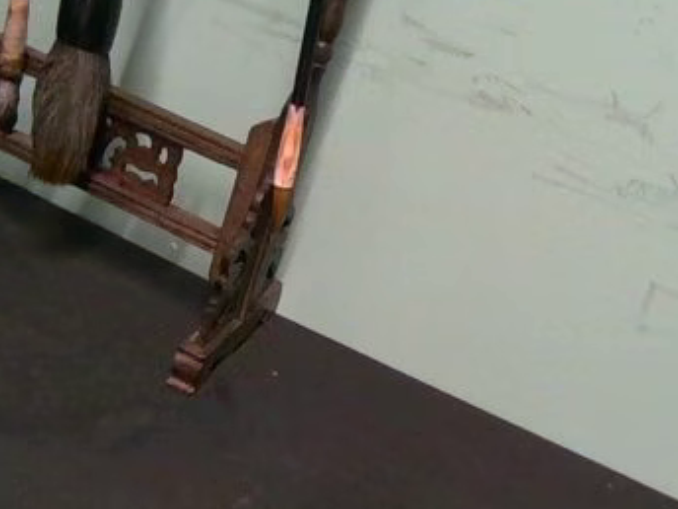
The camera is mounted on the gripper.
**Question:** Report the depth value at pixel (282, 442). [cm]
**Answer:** It's 35.8 centimetres away.

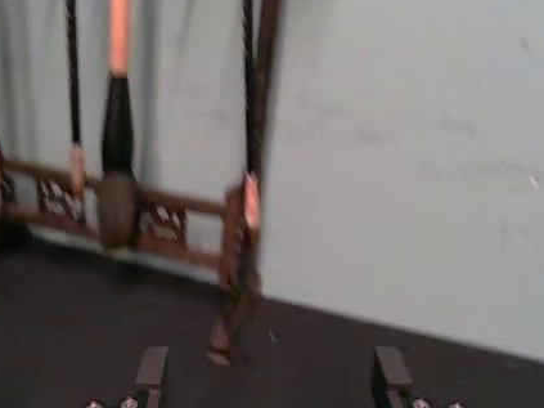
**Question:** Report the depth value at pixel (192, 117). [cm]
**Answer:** It's 42.5 centimetres away.

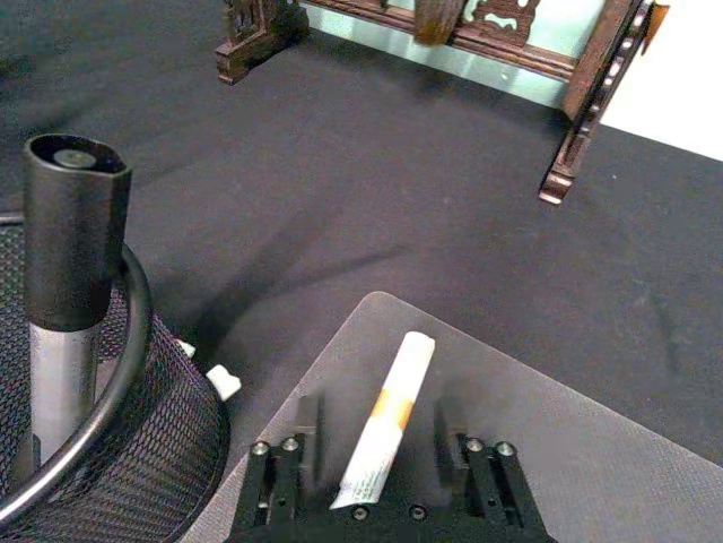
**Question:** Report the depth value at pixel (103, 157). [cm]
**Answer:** It's 10.0 centimetres away.

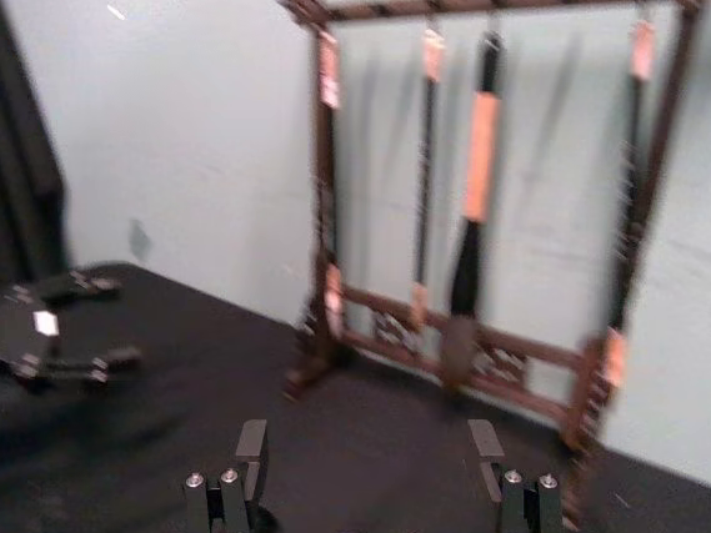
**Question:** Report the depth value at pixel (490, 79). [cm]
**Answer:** It's 31.1 centimetres away.

